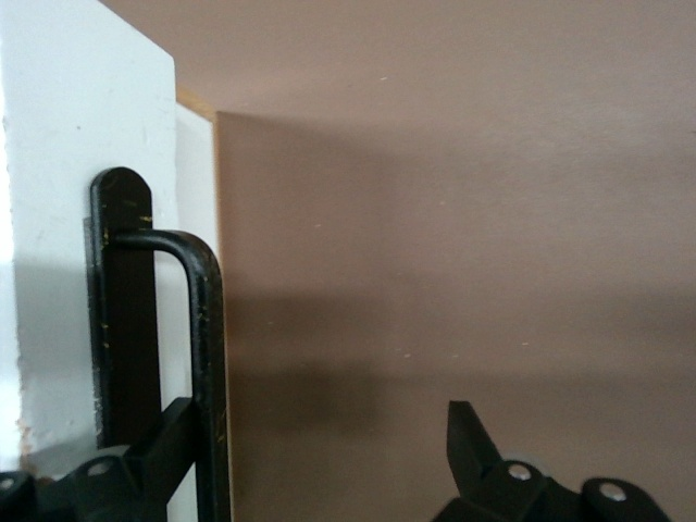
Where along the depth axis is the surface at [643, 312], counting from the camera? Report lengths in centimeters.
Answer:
26.4 cm.
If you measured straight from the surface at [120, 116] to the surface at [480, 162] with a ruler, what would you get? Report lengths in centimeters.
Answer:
20.6 cm.
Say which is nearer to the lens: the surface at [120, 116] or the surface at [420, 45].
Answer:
The surface at [120, 116].
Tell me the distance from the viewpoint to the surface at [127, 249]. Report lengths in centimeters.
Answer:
14.9 cm.
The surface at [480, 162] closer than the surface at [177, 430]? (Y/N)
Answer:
N.
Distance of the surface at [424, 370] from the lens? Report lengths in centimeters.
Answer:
28.6 cm.
